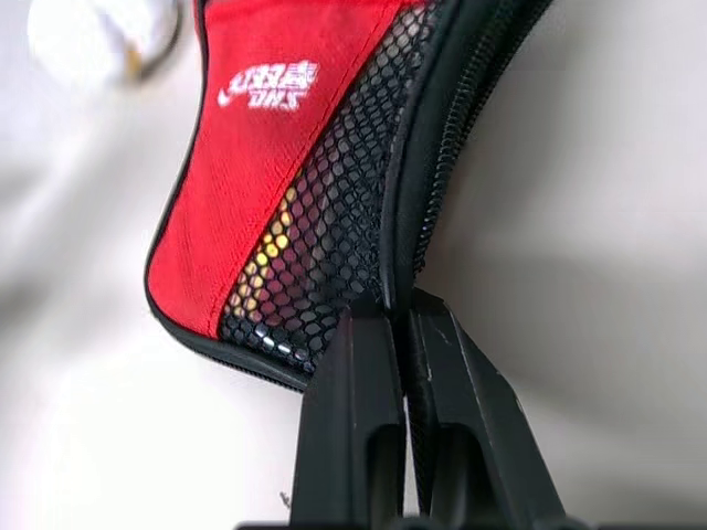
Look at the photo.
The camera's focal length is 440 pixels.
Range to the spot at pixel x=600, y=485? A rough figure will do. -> I'd say 4 inches.
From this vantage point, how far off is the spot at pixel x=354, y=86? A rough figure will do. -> It's 5 inches away.
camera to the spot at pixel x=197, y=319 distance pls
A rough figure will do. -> Depth: 5 inches.
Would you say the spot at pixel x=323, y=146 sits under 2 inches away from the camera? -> no
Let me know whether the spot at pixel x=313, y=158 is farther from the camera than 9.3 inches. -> no
